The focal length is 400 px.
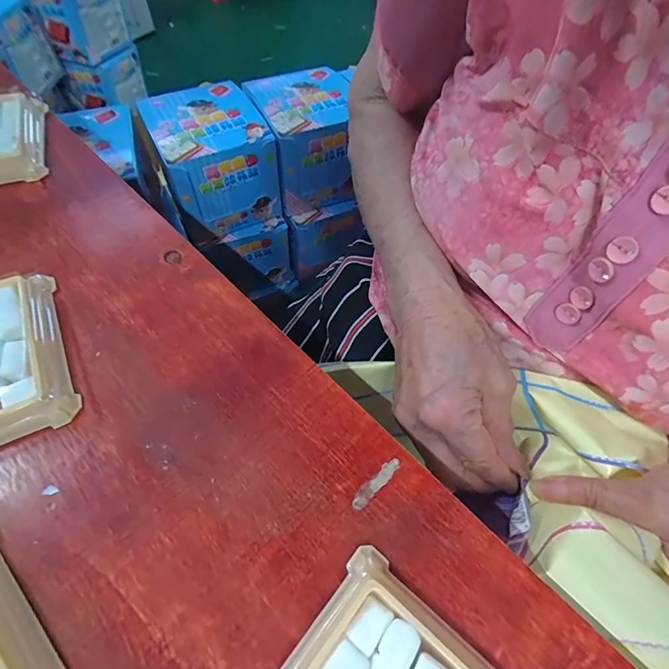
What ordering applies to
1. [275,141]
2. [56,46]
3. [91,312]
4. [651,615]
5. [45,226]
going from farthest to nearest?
1. [56,46]
2. [275,141]
3. [45,226]
4. [91,312]
5. [651,615]

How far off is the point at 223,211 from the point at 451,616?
1.831 ft

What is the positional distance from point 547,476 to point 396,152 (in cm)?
24.4

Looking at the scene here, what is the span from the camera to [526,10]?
196mm

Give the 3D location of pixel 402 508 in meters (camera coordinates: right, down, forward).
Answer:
(0.026, 0.065, 0.150)

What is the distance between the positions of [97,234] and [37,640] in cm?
17.7

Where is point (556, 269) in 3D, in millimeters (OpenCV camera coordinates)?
(127, -37, 230)

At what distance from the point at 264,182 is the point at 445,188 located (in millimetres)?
397

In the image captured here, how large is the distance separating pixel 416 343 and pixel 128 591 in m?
0.18

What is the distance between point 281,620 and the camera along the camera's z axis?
0.428 ft

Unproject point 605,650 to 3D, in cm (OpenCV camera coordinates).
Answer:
(8.8, 10.2, 13.0)

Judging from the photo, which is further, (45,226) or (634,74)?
(45,226)

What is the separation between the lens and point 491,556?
0.470 ft

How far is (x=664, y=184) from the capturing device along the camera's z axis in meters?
0.18

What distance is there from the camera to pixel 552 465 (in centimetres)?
24.4

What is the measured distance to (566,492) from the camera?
22.5 cm

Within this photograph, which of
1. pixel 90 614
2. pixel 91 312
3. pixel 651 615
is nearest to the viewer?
pixel 90 614

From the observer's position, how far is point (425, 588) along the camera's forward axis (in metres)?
0.14

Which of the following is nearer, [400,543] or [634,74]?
[400,543]

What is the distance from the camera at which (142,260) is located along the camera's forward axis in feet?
0.68

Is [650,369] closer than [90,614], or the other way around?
[90,614]

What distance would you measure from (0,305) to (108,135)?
1.493 feet

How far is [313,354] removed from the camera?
0.37 m
